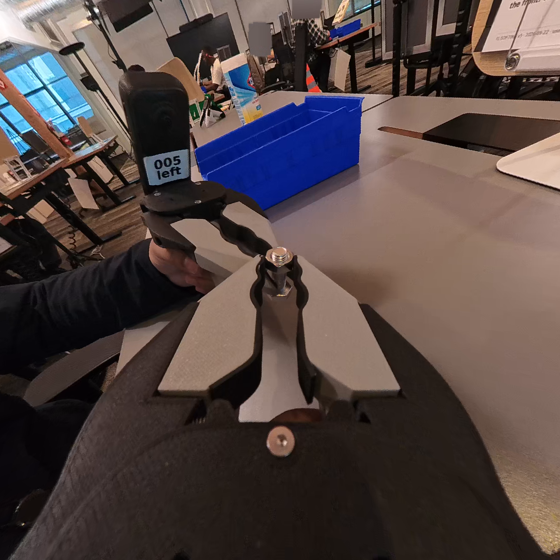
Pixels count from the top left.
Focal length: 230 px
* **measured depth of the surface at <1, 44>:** 149.6 inches
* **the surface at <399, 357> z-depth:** 2.9 inches
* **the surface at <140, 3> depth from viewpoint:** 43.9 inches
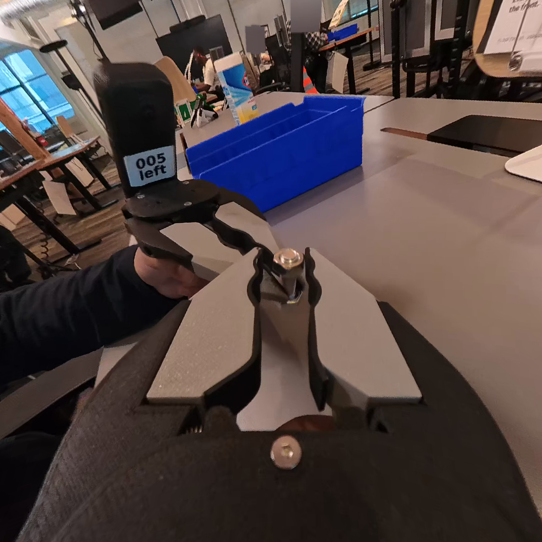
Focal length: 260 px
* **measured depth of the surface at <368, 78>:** 180.3 inches
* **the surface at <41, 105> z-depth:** 208.4 inches
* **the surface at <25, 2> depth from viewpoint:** 168.6 inches
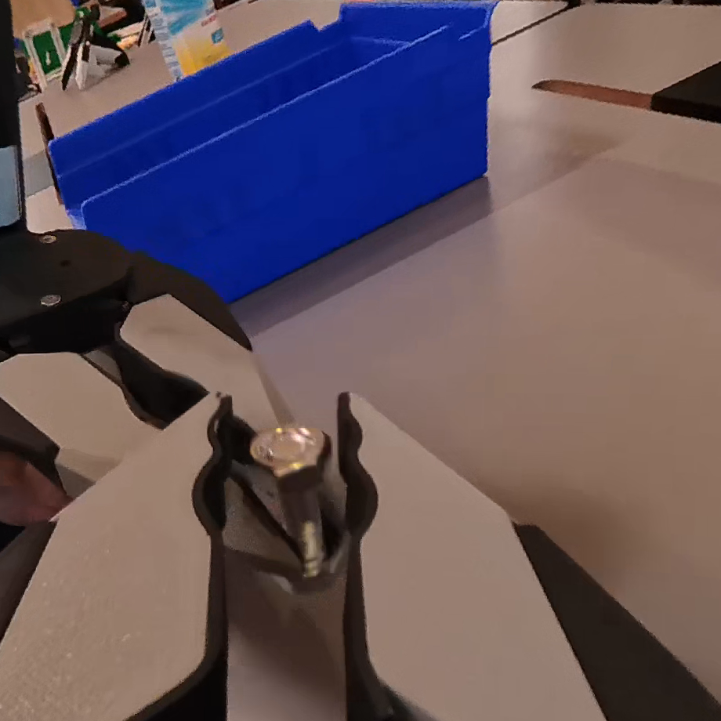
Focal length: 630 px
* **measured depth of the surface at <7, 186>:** 8.0 inches
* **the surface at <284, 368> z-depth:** 14.2 inches
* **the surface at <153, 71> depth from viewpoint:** 52.2 inches
